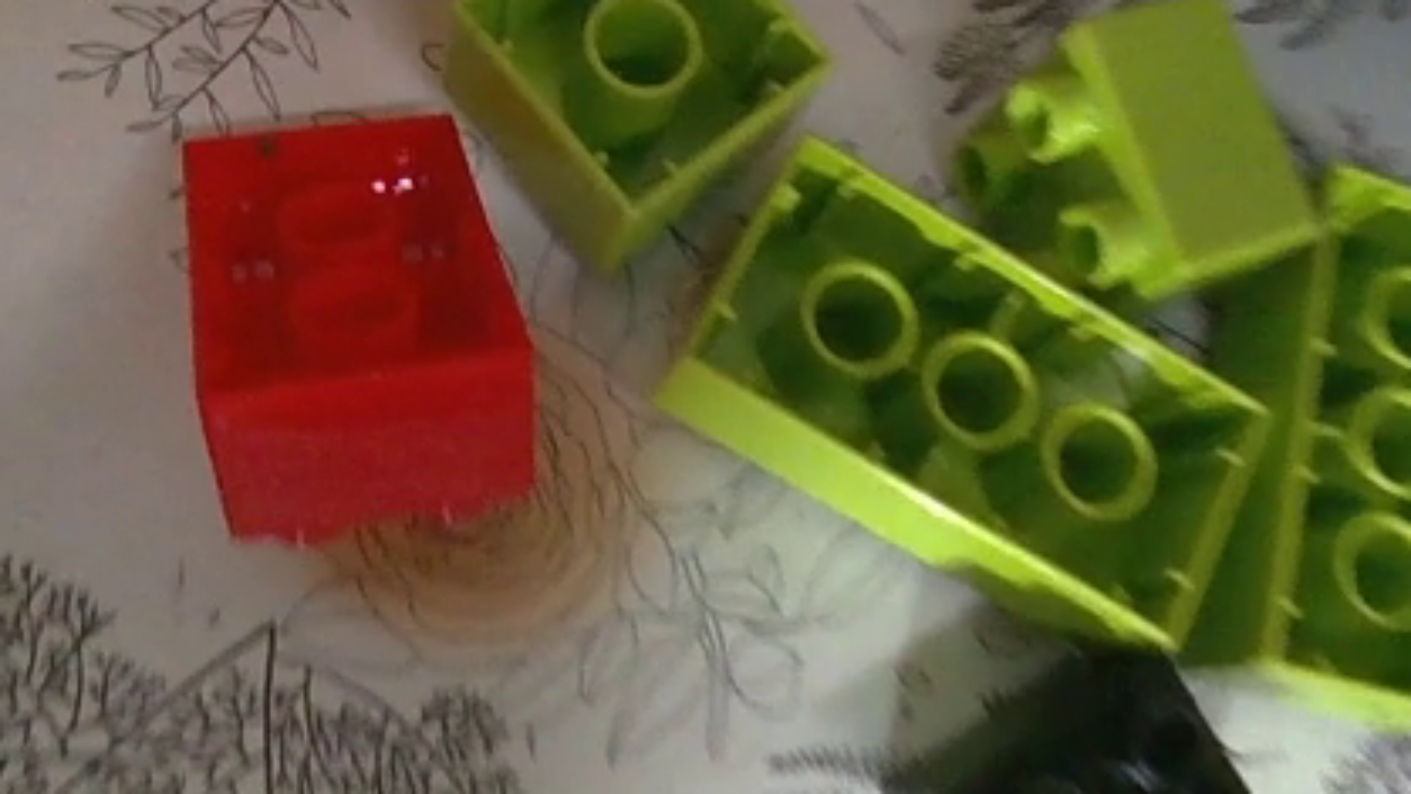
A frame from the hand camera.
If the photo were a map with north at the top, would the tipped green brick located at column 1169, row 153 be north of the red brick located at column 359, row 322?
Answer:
yes
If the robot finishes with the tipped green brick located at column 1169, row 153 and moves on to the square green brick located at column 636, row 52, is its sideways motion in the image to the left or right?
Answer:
left
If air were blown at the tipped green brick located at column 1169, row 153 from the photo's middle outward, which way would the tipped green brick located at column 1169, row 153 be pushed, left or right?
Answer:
right
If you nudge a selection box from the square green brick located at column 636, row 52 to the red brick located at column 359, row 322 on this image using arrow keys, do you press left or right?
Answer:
left
